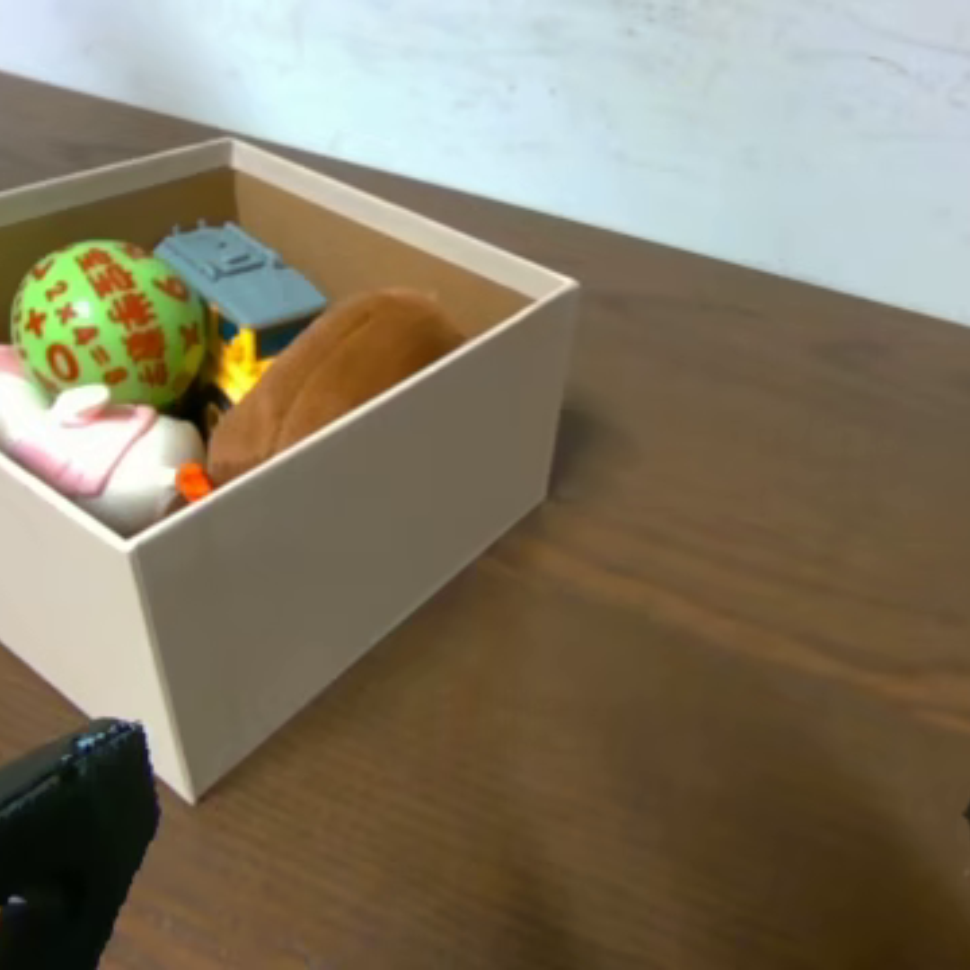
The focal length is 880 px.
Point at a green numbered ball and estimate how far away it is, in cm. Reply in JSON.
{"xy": [106, 308], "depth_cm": 29.7}
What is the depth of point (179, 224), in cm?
37.4
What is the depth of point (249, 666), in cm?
24.2
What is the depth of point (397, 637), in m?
0.307
